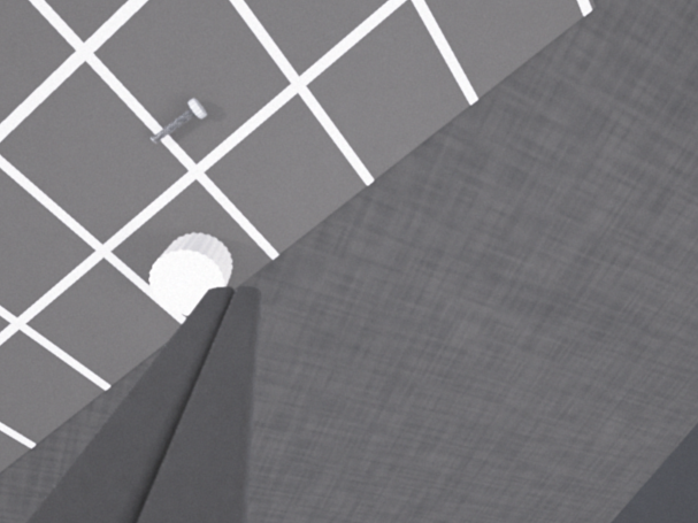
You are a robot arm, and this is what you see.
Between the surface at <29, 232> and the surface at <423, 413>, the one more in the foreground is the surface at <29, 232>.
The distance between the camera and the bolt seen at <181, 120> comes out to 147 mm.
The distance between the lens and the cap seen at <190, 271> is 152 mm.
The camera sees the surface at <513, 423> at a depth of 239 mm.
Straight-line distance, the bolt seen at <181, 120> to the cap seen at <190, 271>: 58 mm.
